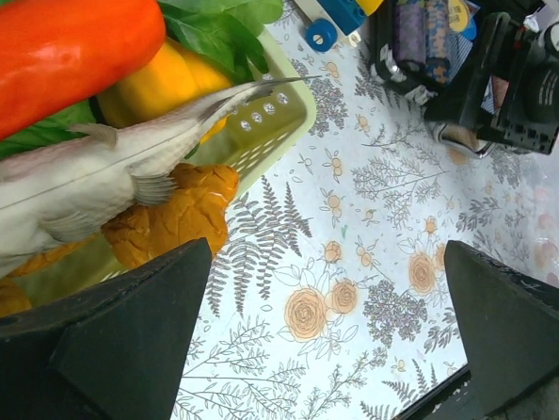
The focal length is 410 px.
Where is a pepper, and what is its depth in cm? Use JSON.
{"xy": [177, 78], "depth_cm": 20.9}
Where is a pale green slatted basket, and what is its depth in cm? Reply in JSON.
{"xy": [263, 130], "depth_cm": 28.2}
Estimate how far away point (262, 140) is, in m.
0.28
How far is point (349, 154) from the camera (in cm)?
38.1
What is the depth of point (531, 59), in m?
0.36
